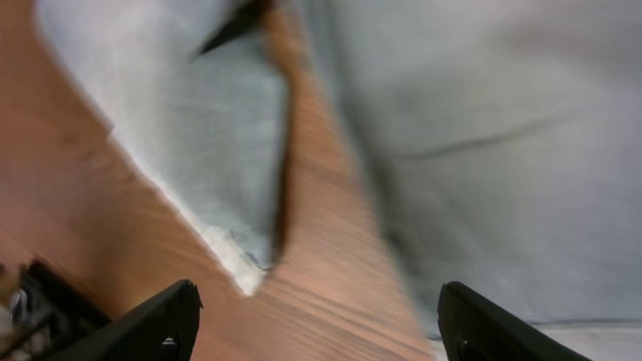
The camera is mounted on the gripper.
Depth-wise, the spot at column 33, row 219 or the spot at column 440, row 138: which comes first?
A: the spot at column 33, row 219 B: the spot at column 440, row 138
=> B
Depth-wise, the spot at column 461, row 241 or the spot at column 170, row 112: which comes first?
A: the spot at column 170, row 112 B: the spot at column 461, row 241
=> B
Depth-wise, the spot at column 383, row 54 or the spot at column 158, row 203: which comes first?
A: the spot at column 383, row 54 B: the spot at column 158, row 203
=> A
Report the depth value at the spot at column 77, row 34.
A: 47 cm B: 30 cm C: 74 cm
=> B
